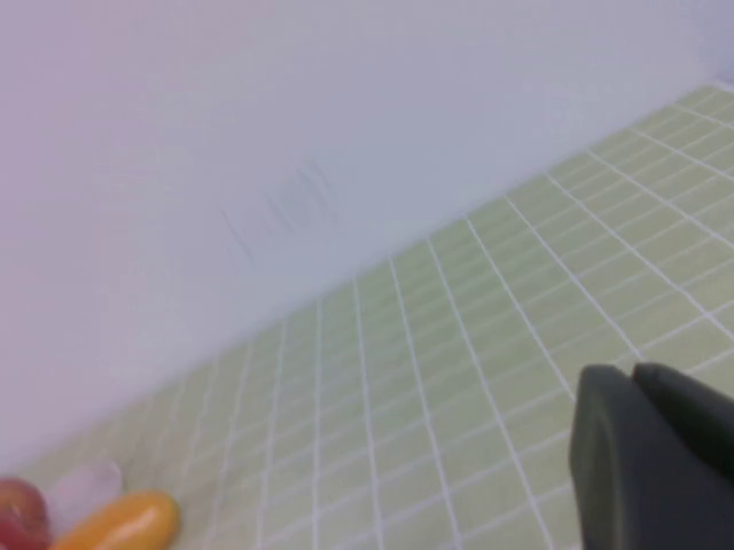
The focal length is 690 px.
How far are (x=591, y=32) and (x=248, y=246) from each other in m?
0.398

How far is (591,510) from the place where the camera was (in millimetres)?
109

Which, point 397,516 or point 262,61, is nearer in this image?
point 397,516

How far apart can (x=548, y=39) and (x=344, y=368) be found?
1.210 feet

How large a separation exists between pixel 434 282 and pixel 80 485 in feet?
1.300

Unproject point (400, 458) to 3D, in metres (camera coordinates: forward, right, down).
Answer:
(0.473, 0.024, 0.115)

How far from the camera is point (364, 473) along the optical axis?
0.479m

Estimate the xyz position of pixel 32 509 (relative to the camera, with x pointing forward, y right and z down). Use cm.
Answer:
(60.1, -28.4, 18.8)

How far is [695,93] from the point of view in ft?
2.343

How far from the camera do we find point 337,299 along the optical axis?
0.744m

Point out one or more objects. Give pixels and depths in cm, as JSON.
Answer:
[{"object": "wall", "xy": [229, 138], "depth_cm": 67.0}]

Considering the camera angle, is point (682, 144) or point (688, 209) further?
point (682, 144)

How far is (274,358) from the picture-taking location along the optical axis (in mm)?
705

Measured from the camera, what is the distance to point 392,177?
71.2 cm

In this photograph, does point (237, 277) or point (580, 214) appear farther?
point (237, 277)

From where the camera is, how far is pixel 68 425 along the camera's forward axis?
79.3 cm

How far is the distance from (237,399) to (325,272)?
0.554 ft

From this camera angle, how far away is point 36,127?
0.642 metres
